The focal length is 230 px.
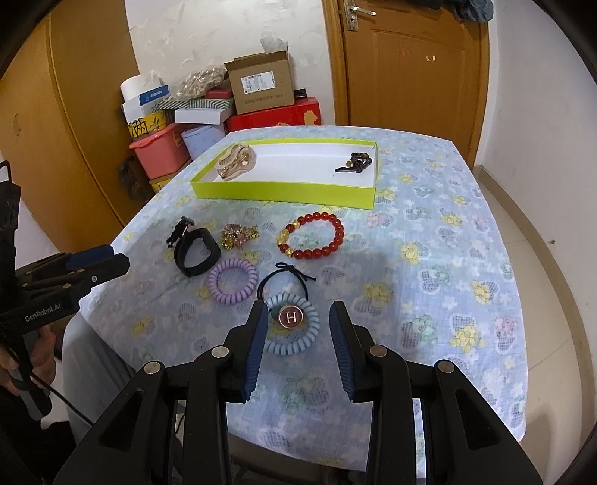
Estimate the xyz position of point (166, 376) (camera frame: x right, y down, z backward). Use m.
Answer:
(-0.047, 0.045, -0.063)

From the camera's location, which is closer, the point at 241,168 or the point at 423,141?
the point at 241,168

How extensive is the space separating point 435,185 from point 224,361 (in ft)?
1.158

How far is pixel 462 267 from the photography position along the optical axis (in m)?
0.196

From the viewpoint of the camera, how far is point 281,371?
0.160 metres

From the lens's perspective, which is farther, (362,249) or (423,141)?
(423,141)

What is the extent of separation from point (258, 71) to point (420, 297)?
0.940 m

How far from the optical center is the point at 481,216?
0.785 ft

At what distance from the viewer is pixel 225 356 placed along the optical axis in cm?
7.3

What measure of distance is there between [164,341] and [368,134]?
0.515 metres

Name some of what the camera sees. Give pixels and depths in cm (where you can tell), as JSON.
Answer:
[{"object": "wooden door", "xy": [410, 63]}, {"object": "thin black tie", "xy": [286, 280]}, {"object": "lime-green tray", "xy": [284, 194], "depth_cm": 29.2}, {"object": "purple coil tie", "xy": [233, 281]}, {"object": "blue floral cloth", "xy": [440, 261], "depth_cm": 20.6}, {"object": "black band", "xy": [196, 251]}]

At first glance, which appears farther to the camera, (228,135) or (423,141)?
(228,135)

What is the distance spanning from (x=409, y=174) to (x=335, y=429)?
1.148 ft

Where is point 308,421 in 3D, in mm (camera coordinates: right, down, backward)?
(8, 122, -130)

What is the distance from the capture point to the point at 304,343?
6.83 inches

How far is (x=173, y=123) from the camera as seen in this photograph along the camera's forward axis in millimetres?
771

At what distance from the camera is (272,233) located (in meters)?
0.265

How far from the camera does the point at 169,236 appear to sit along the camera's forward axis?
29.1 cm
